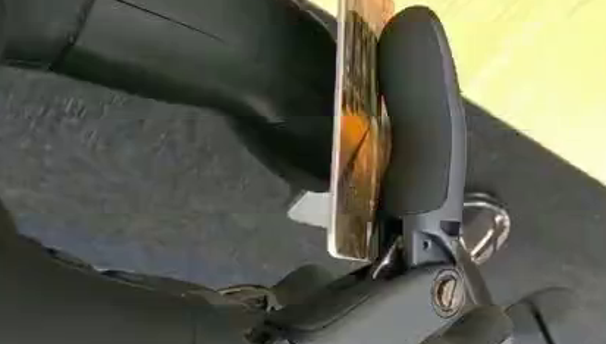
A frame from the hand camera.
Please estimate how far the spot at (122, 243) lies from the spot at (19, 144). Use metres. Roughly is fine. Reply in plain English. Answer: The estimated distance from the spot at (19, 144) to the spot at (122, 243) is 0.3 meters.
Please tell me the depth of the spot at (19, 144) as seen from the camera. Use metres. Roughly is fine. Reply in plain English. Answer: The spot at (19, 144) has a depth from the camera of 1.2 meters.
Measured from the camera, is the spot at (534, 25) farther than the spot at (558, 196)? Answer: no
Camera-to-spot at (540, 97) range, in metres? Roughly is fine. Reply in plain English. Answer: Relative to the camera, the spot at (540, 97) sits at a depth of 0.3 meters.
